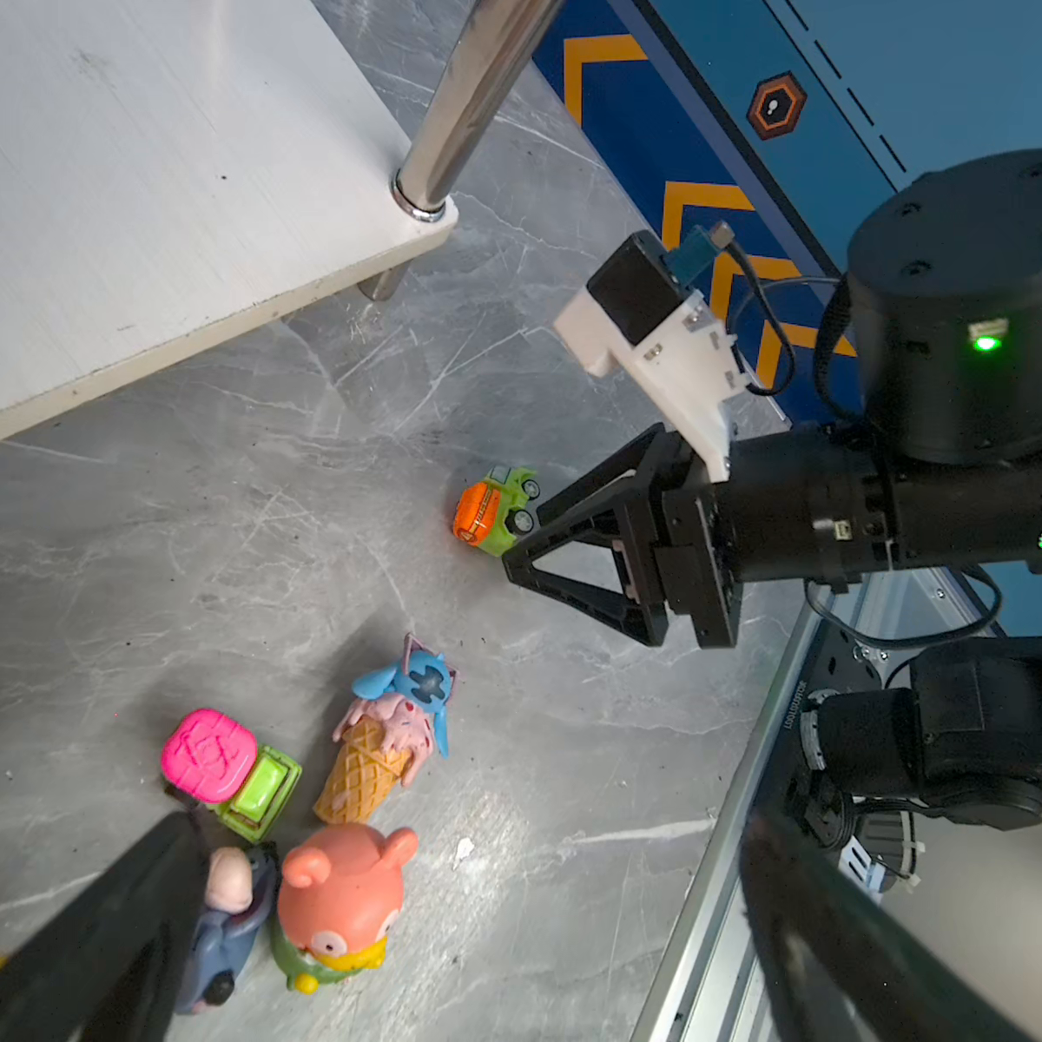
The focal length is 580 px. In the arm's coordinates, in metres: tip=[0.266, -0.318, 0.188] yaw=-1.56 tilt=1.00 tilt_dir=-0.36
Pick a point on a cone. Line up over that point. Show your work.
Cone: pixel (365, 775)
Going straight down, the gripper lands at: (265, 823)
Gap right in the image ≈ 0.036 m
Gap up in the image ≈ 0.015 m
Image right, in the arm's axes = (cos(yaw), sin(yaw)) = (cos(-1.56), sin(-1.56)) = (0.011, -1.000)
Image up, in the arm's axes = (-sin(yaw), cos(yaw)) = (1.000, 0.011)
Move = gap right × image right + gap up × image up = 0.036 × (0.011, -1.000) + 0.015 × (1.000, 0.011) = (0.015, -0.036) m
Goal = tip + move = (0.266, -0.318) + (0.015, -0.036) = (0.281, -0.354) m
Length of the move = √(0.015² + (-0.036)²) = 0.039 m
Lined up already (within 0.02 m)? 0.039 ≥ 0.02, so no
